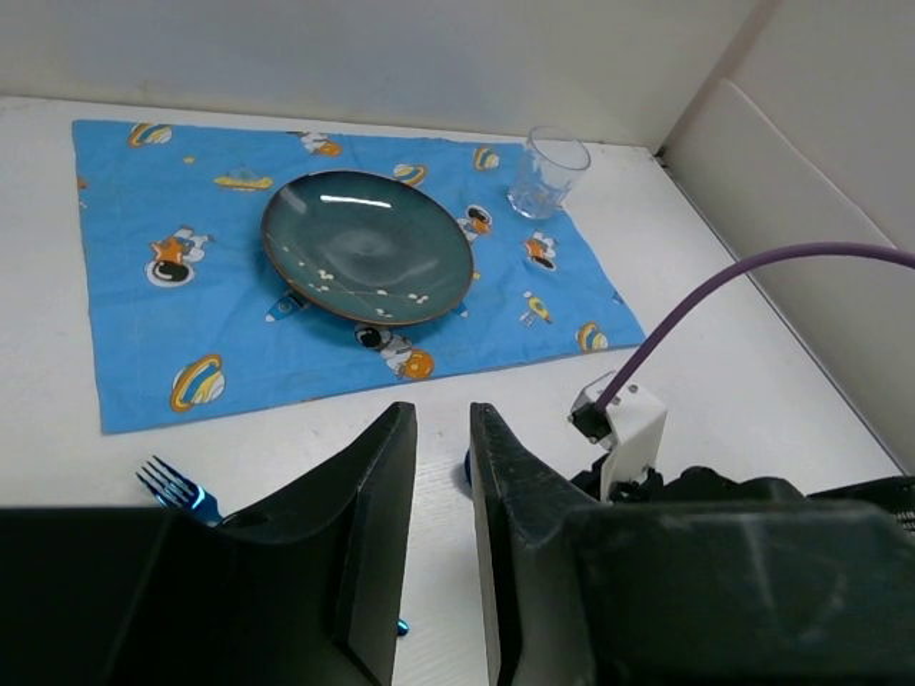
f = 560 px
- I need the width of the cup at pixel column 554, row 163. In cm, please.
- Best guess: 7.1 cm.
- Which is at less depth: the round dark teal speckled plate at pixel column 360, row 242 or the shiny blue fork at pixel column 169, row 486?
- The shiny blue fork, I think.
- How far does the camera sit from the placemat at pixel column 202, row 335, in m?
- Somewhere near 0.466 m.
